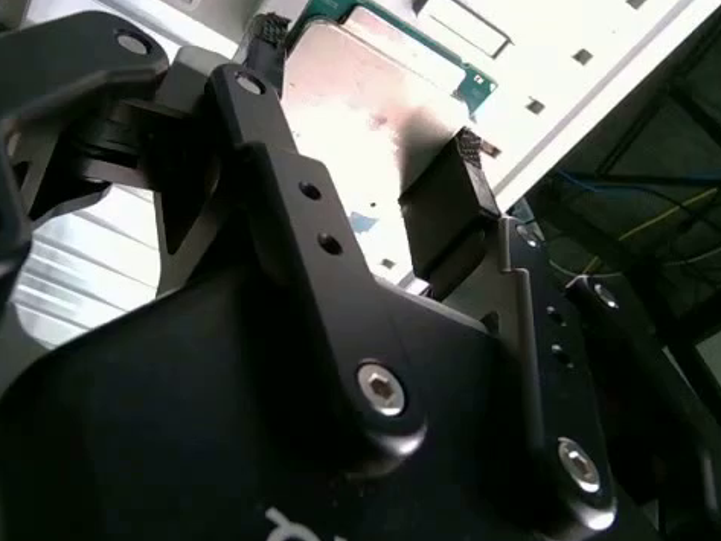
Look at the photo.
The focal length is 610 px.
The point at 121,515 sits 0.053 metres from the camera.
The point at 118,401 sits 0.060 metres from the camera.
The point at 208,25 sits 0.338 metres from the camera.
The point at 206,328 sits 0.074 metres from the camera.
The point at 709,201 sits 1.522 metres from the camera.
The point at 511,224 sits 0.131 metres from the camera.
